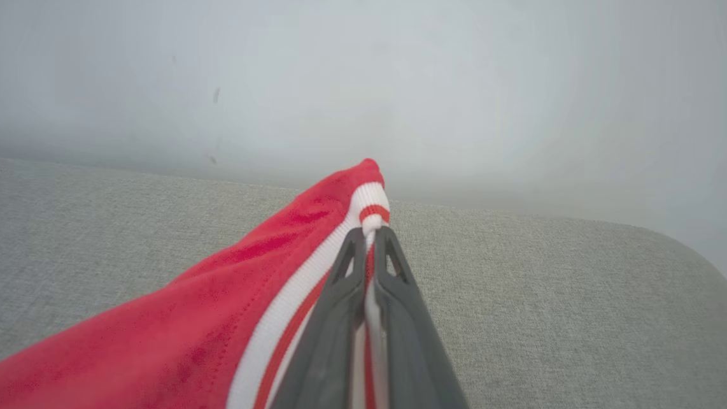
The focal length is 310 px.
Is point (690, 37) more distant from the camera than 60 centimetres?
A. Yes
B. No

B

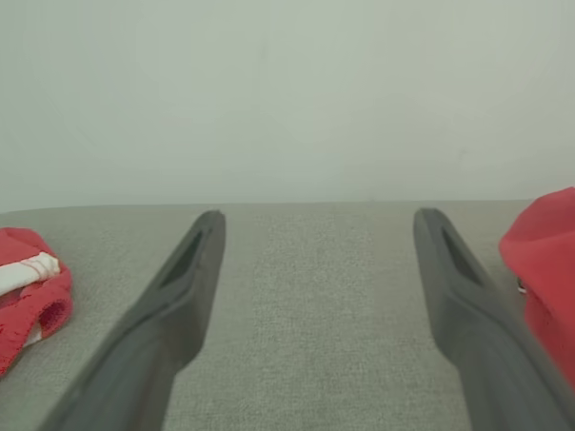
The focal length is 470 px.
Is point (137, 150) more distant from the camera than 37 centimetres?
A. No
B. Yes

B

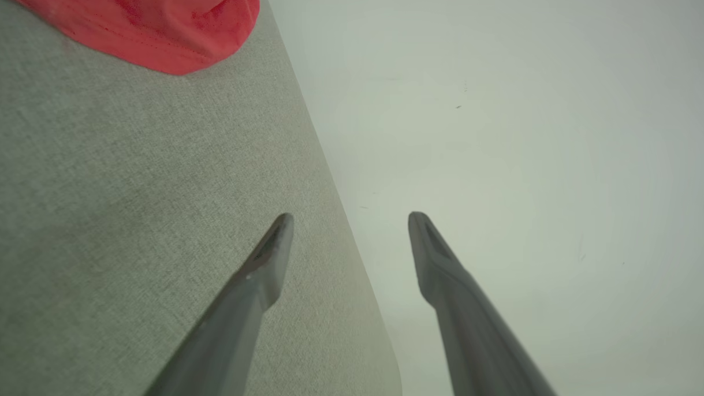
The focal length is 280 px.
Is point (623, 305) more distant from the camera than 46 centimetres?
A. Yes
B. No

A

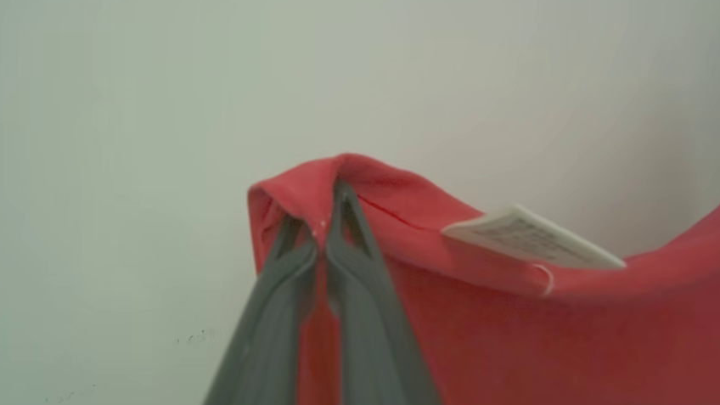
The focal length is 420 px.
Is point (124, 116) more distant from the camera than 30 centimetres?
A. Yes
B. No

B

